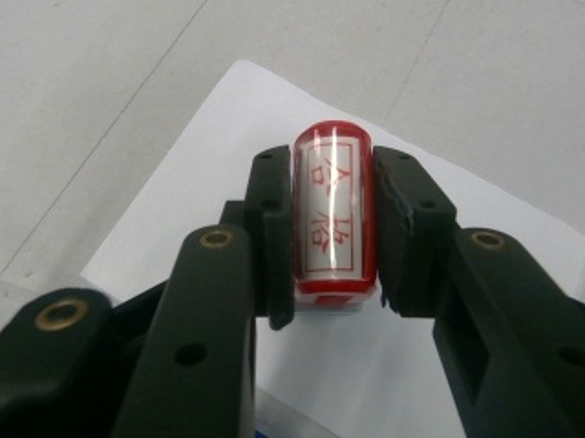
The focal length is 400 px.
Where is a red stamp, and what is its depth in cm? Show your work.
Pixel: (333, 218)
Opposite edges: (334, 121), (334, 305)
Apparent size = 305 − 121 = 184 px
Physical size ≈ 5.0 cm
Depth = focal length × physical size / apparent size = 400 × 5.0 / 184 = 10.9 cm
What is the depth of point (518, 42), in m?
0.17
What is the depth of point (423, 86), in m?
0.16
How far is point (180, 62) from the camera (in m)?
0.16
